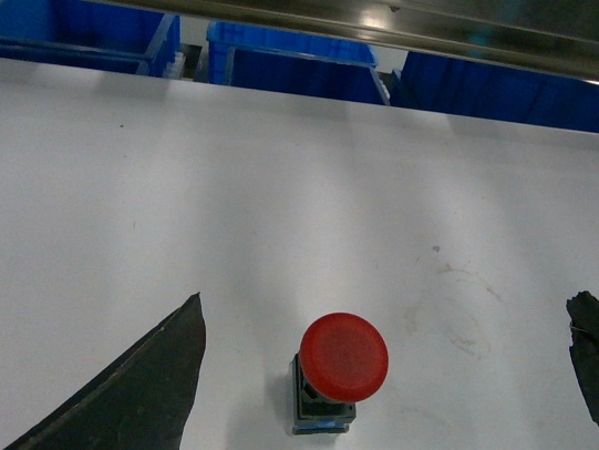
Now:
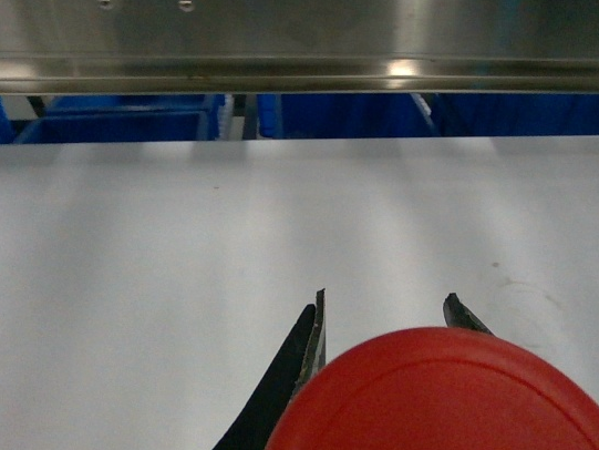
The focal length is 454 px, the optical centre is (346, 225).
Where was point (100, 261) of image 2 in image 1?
out of view
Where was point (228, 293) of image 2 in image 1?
[112, 247]
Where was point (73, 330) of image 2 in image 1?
out of view
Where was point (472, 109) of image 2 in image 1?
[434, 96]
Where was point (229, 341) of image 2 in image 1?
[101, 305]
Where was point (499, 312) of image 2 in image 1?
[434, 300]
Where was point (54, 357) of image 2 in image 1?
out of view
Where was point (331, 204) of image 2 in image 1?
[258, 161]
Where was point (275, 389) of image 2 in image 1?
on the gripper
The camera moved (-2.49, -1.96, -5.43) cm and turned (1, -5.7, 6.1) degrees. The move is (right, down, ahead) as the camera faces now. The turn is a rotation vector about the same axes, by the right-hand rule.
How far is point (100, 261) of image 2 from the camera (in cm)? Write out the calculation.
Same point in image 1: out of view, so can't triangulate
Depth by eye ≈ 36.5 cm
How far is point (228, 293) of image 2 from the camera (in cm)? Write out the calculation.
Same point in image 1: (112, 247)
Lens distortion: small
Corrected for the turn = (112, 247) rotated by (-1, 5.7, -6.1) degrees = (170, 275)
Parallax in x = 170 - 228 = -58 px
Pixels from centre = 170 - 346 = -176 px
Depth = (focal length × move right - pixels from centre × move ahead) / parallax = (454 × (-2.49) - (-176) × (-5.43)) / (-58) = (-1130.46 - 955.68) / (-58) = -2086.14 / (-58) = 36.0 cm
